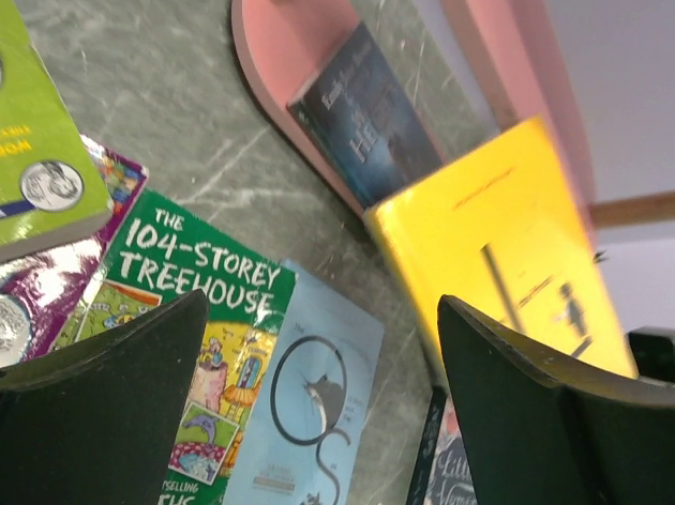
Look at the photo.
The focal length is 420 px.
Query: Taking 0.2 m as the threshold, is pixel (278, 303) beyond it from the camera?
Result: yes
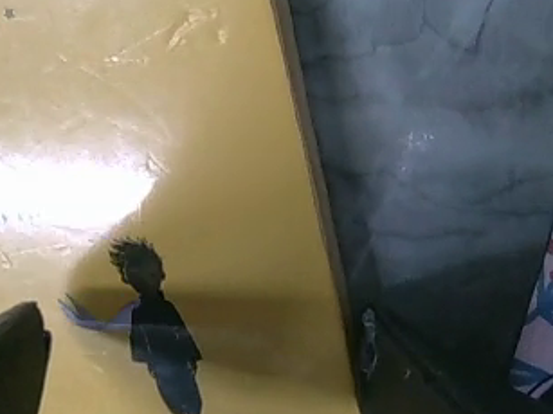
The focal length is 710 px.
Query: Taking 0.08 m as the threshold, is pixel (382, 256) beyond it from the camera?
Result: yes
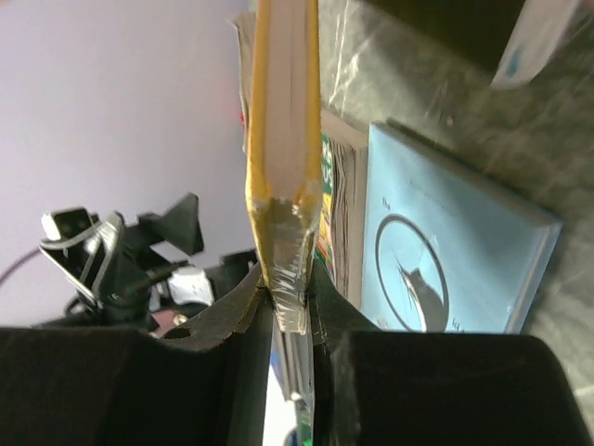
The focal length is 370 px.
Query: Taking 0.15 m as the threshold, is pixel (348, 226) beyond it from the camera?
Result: yes
